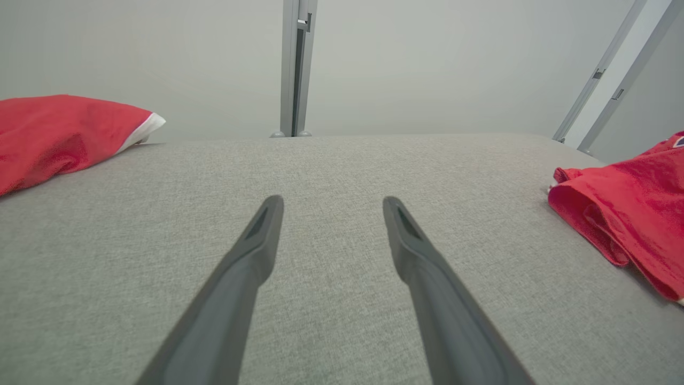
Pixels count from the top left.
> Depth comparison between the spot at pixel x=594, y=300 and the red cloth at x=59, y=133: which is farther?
The red cloth at x=59, y=133 is farther.
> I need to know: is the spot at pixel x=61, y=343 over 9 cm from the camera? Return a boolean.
True
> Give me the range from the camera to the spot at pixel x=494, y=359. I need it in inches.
About 2.0 in.
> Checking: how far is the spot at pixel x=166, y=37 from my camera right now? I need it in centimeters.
Close to 47.4 cm.
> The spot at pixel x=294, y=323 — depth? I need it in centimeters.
Looks like 15.0 cm.
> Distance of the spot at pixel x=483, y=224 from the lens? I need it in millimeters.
Maybe 246 mm.
